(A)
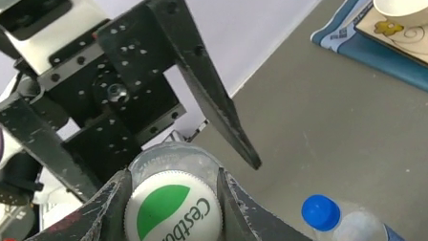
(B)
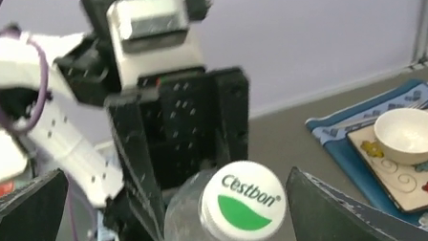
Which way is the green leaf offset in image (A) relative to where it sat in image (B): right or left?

left

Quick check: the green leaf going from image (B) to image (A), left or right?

left

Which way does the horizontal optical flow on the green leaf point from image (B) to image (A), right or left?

left

